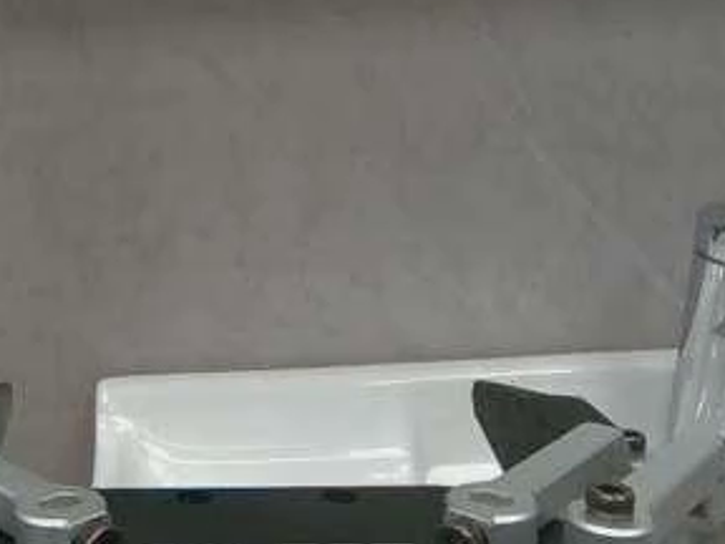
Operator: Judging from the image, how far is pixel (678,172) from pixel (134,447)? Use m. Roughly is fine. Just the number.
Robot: 0.41
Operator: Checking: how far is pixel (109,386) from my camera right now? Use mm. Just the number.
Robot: 676
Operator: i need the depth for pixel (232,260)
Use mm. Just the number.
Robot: 678
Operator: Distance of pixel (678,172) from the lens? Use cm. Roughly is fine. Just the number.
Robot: 72
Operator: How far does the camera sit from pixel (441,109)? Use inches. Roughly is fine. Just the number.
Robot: 26
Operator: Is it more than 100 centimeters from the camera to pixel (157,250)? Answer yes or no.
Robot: no
